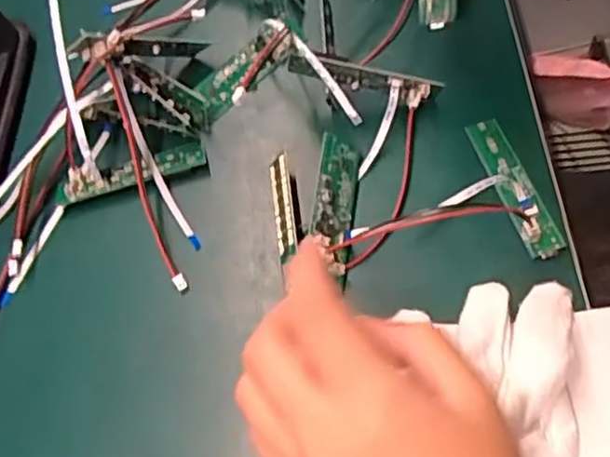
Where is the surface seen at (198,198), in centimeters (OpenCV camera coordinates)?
(-5.7, -1.6, 36.8)

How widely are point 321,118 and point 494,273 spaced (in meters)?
0.14

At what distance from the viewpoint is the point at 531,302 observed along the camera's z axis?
279 mm

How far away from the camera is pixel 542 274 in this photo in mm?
316

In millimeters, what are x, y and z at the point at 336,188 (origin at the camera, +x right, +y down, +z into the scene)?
(16, -20, 342)

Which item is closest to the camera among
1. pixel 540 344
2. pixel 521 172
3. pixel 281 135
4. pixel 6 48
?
pixel 540 344

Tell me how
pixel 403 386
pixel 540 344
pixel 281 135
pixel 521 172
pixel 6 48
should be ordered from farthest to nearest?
pixel 6 48, pixel 281 135, pixel 521 172, pixel 540 344, pixel 403 386

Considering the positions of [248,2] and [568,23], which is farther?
[568,23]

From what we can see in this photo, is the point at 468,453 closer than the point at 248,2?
Yes

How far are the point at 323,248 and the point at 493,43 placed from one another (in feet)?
0.55

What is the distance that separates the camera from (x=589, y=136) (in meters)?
0.98

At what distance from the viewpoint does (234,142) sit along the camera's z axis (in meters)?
0.38

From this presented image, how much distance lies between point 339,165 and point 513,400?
0.14 meters

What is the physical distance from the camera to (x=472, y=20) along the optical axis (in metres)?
0.38

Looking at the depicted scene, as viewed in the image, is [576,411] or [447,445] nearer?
[447,445]

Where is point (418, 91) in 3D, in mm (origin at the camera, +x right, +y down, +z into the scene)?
(61, -73, 357)

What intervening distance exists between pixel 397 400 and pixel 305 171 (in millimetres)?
198

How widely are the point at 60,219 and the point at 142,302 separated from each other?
68mm

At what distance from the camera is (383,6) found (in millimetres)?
402

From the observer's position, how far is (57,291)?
35.0 centimetres

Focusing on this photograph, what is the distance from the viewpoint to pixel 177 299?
340 mm

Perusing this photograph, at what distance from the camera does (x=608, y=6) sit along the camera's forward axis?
105.0 cm

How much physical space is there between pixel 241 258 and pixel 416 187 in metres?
0.10
